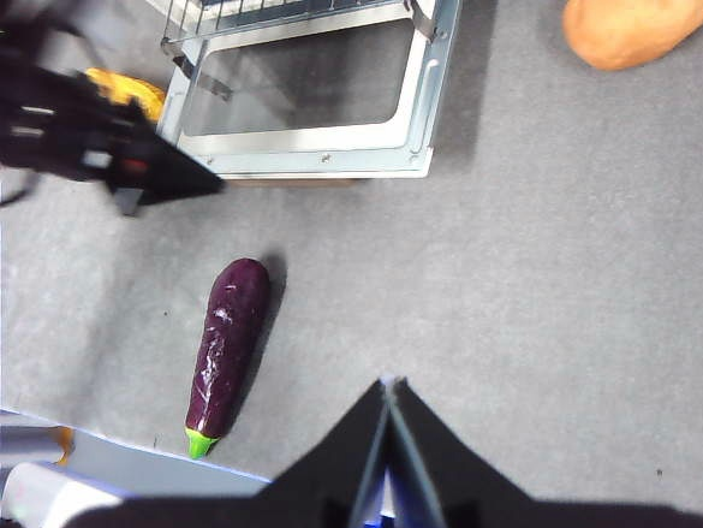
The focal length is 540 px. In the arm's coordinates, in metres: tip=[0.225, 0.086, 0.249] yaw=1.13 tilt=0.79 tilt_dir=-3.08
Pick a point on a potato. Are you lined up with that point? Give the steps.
Potato: pixel (637, 27)
Spot straight below the gripper: (558, 434)
Error right in the picture ~ 0.075 m
Error up in the picture ~ 0.233 m
Picture right, in the arm's axes = (cos(yaw), sin(yaw)) = (cos(1.13), sin(1.13)) = (0.427, 0.904)
Picture up, in the arm's axes = (-sin(yaw), cos(yaw)) = (-0.904, 0.427)
Move = error right * picture right + error up * picture up = 0.075 * (0.427, 0.904) + 0.233 * (-0.904, 0.427) = (-0.179, 0.167) m
Goal = tip + move = (0.225, 0.086) + (-0.179, 0.167) = (0.046, 0.253) m
Length of the move = sqrt((-0.179)**2 + 0.167**2) = 0.245 m
Lined up (within 0.02 m)? 0.245 >= 0.02, so no
